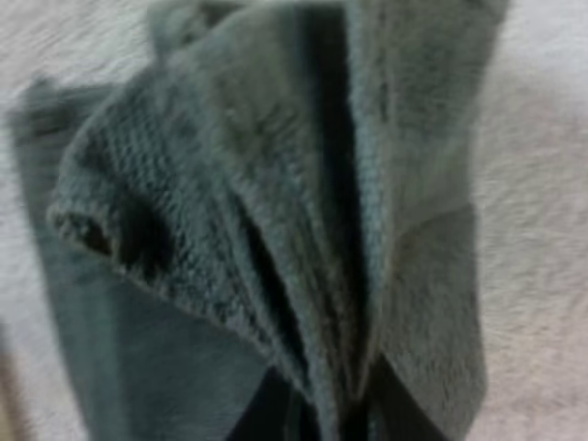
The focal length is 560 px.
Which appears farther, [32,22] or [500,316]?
[500,316]

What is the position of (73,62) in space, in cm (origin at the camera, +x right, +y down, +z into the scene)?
(-6.8, -4.9, 16.5)

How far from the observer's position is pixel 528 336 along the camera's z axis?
0.684ft

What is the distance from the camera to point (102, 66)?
0.544ft

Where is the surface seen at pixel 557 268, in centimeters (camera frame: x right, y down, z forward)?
(8.9, 1.4, 20.1)

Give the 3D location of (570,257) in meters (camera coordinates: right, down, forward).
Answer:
(0.093, 0.010, 0.200)

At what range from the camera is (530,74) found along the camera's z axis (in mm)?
180

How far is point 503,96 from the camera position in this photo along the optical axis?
0.18 meters

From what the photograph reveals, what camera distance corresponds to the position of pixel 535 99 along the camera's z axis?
18.2 cm

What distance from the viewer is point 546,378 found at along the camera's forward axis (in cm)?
21.3

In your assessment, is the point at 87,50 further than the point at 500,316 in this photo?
No

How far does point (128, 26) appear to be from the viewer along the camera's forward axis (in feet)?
0.54

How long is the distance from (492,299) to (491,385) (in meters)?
0.03

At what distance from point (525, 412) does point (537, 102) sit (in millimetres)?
117

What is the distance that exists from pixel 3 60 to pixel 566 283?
0.652 ft

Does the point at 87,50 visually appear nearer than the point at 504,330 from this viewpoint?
Yes

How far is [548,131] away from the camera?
0.609ft

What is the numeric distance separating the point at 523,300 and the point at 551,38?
9.0 centimetres

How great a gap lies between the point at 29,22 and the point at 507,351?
0.19 m

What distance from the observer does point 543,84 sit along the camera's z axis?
0.593 ft

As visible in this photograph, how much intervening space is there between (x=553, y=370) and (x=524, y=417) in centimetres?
2.2
